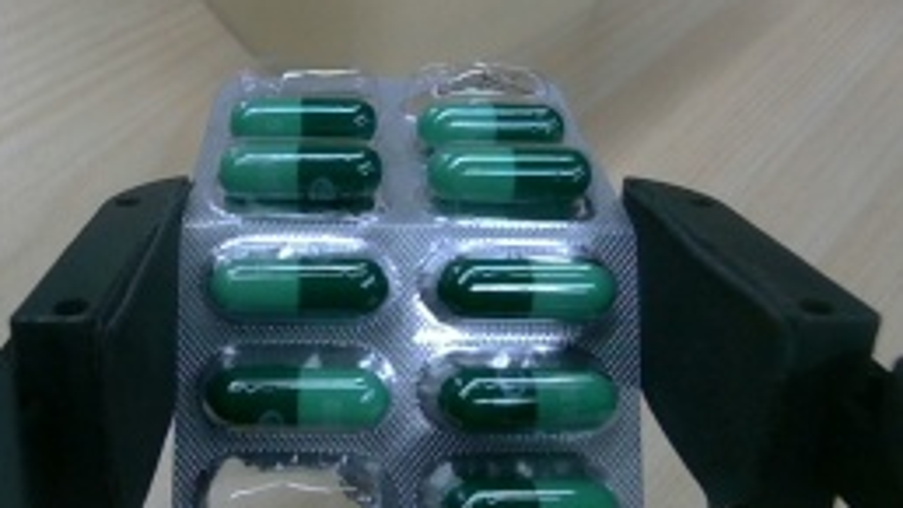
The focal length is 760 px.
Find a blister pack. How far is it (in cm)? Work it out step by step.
Location: (411, 331)
Edge pixels: (180, 329), (635, 329)
Apparent span = 635 - 180 = 455 px
Physical span ≈ 5.2 cm
Depth = focal length * physical span / apparent span = 760 * 5.2 / 455 = 8.7 cm
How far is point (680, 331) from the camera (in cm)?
8.3
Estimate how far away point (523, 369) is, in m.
0.08
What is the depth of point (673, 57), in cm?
27.4
